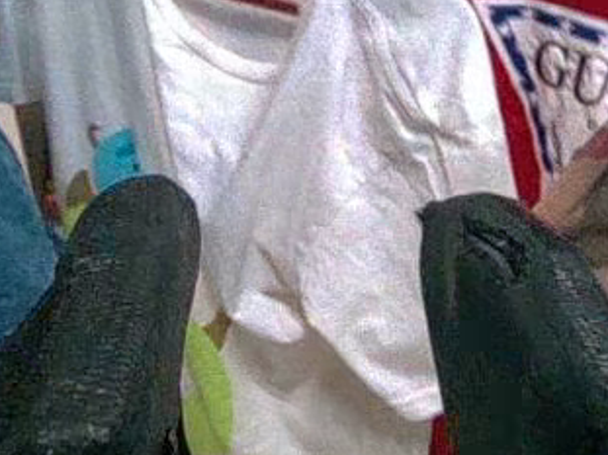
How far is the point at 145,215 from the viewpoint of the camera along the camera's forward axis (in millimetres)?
85

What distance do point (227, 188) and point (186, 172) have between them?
1.15 inches

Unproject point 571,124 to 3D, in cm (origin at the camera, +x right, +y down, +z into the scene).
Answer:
(18.9, -7.4, 57.4)

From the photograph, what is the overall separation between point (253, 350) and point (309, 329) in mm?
79

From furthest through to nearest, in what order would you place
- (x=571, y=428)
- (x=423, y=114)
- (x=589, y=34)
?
(x=589, y=34) > (x=423, y=114) > (x=571, y=428)

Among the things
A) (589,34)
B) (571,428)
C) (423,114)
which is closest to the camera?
(571,428)

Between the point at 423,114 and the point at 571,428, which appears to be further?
the point at 423,114

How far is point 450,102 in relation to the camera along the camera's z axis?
0.40 metres

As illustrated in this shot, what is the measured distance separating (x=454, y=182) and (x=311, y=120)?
0.08 m

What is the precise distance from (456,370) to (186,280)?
3.1cm

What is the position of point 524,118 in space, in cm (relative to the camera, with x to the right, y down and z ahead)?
(16.1, -8.1, 59.0)

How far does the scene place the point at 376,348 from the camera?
18.50 inches

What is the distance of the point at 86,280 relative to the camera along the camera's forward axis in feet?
0.24

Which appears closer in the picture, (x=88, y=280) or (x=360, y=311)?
(x=88, y=280)

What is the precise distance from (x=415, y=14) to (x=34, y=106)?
302 mm

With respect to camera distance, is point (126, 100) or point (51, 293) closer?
point (51, 293)

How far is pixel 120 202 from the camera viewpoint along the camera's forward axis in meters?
0.09

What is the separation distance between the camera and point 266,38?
1.448 feet

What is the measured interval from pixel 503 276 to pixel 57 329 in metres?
0.04

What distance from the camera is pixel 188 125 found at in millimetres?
472

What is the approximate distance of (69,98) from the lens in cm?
53.3

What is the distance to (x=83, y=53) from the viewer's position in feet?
1.66

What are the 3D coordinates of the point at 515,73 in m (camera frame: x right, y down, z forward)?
(0.152, -0.112, 0.578)
